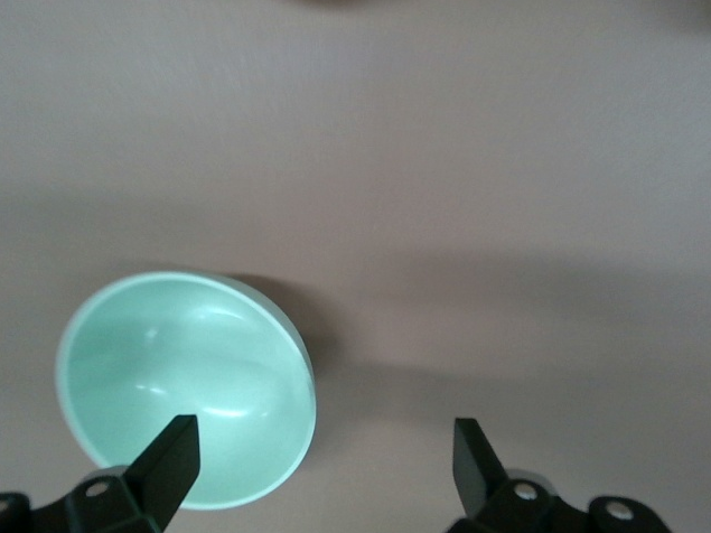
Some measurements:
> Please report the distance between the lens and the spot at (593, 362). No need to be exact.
26 centimetres
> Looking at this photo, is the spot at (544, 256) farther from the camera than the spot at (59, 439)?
no
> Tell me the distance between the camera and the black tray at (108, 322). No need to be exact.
not in the image
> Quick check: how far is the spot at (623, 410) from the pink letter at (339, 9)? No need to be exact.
no pink letter in view
